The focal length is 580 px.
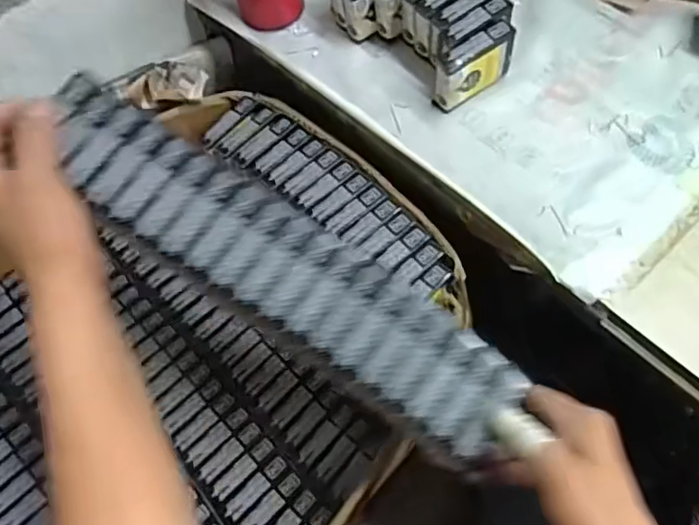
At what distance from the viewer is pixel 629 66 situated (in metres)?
0.527

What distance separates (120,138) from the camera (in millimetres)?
381

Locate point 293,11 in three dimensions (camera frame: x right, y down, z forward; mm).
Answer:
(-54, -251, 601)

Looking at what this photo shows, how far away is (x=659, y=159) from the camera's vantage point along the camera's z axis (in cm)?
48.0

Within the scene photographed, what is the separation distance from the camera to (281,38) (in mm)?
595

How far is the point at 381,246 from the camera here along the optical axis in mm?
508

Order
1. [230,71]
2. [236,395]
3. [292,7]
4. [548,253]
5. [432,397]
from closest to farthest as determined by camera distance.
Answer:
1. [432,397]
2. [548,253]
3. [236,395]
4. [292,7]
5. [230,71]

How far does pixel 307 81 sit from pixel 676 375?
0.406 metres

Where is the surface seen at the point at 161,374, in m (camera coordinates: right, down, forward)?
(-0.168, 0.102, 0.539)

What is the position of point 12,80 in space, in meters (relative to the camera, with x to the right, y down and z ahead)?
(-0.292, -0.158, 0.541)

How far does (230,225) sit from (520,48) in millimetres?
341

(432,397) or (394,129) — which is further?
(394,129)

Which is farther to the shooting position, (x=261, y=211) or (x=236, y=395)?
(x=236, y=395)

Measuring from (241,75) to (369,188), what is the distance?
261 millimetres

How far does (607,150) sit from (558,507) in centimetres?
31.7

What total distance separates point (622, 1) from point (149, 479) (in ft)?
1.917

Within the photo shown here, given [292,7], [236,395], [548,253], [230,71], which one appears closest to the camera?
[548,253]

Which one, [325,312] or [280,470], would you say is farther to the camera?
[280,470]

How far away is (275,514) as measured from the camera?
1.569 feet

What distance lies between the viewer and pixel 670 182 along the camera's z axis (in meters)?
0.469

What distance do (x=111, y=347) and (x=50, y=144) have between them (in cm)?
12.6

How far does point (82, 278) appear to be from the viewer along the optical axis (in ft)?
1.158

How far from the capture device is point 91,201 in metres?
0.373
